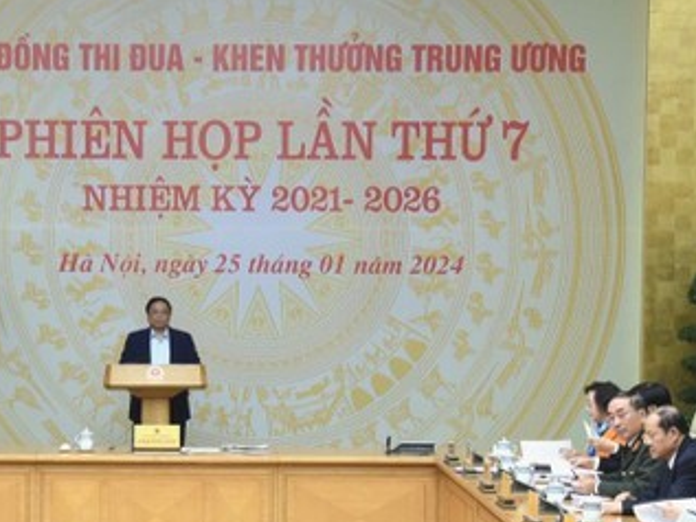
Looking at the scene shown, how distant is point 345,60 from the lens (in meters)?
13.0

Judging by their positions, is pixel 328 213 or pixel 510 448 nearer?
pixel 510 448

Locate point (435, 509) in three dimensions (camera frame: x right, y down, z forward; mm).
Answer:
(490, 1391, 10556)

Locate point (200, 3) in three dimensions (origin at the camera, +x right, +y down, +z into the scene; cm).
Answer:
(-100, -176, 1292)

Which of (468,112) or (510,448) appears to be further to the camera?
(468,112)

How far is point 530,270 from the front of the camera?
42.9 feet

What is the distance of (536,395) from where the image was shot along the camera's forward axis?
13.1 m

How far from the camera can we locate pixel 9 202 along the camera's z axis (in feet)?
41.9

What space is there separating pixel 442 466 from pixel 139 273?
3.32 meters

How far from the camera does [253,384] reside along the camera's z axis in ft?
42.3

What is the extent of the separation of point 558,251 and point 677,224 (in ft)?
2.64

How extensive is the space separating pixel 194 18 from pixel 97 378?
2.55 meters

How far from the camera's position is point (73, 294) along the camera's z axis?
1283cm

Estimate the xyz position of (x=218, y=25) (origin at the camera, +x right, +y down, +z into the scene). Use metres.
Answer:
(-0.89, -1.61, 12.93)

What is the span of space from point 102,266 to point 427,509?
3403mm

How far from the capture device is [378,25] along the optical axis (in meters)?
13.0

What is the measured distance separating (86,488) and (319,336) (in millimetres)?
2931

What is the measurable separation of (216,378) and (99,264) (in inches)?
44.0

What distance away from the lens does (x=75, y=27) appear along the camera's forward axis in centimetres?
1284

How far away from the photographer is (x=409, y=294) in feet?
42.7
